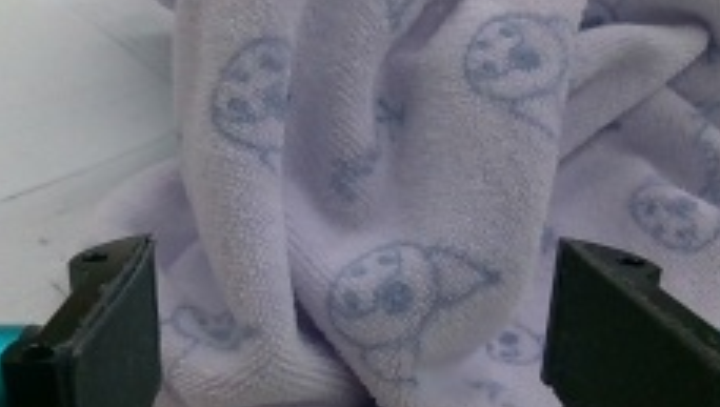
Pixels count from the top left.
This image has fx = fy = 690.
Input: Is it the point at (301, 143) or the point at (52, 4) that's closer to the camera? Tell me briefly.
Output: That would be the point at (301, 143).
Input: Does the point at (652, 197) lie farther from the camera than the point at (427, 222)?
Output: Yes
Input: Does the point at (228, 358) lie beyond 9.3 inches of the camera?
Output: No
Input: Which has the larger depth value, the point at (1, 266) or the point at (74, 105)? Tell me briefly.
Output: The point at (74, 105) is further.
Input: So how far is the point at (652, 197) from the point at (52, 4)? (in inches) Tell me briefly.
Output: Close to 8.5 inches.
